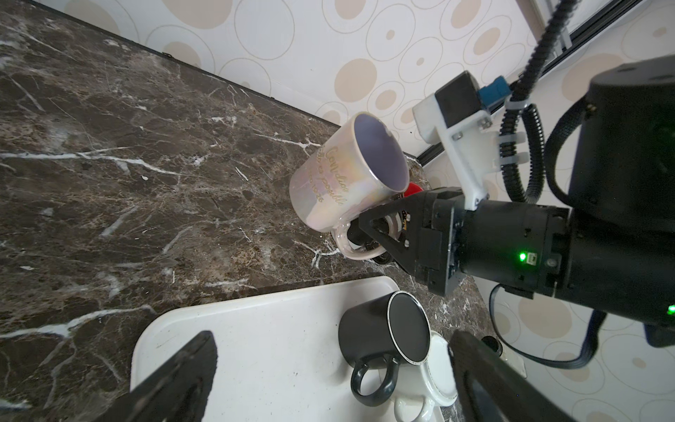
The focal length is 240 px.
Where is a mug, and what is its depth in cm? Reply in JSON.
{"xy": [340, 183], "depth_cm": 22.6}
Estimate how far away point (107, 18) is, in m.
0.35
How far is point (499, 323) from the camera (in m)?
0.68
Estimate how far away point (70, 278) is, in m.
0.21
